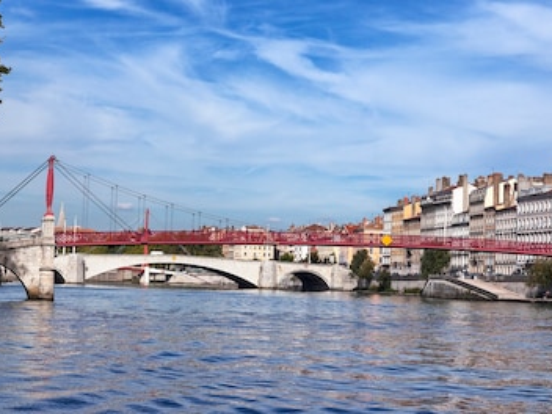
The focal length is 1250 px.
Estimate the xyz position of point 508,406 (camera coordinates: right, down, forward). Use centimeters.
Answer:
(379, 326, 2023)

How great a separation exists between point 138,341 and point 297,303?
4171 cm

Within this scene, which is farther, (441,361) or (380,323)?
(380,323)

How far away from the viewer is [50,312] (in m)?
50.4

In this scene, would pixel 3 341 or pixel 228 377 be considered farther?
pixel 3 341

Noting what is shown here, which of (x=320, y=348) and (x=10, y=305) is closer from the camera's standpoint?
(x=320, y=348)

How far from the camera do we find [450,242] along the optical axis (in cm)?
7745

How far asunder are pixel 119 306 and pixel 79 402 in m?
44.5

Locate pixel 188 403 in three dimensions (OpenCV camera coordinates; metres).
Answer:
(-1.36, 3.10, 19.87)

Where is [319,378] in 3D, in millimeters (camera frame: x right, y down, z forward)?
(840, 3345, 24435)

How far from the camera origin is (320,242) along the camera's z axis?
251 ft

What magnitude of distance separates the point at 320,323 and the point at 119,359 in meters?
20.6

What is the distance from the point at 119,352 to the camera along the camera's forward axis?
29.9m

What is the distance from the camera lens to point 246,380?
77.8ft

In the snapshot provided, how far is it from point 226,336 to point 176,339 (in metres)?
2.67

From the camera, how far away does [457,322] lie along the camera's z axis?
51059 mm

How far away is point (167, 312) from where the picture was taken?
5600 centimetres

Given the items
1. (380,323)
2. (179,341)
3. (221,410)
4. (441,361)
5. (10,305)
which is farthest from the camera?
(10,305)

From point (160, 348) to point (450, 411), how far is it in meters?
13.1

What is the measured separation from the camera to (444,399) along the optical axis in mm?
21247

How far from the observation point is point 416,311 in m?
64.5

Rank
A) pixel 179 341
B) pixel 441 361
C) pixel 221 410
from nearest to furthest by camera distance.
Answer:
1. pixel 221 410
2. pixel 441 361
3. pixel 179 341

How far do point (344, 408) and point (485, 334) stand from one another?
2225 centimetres
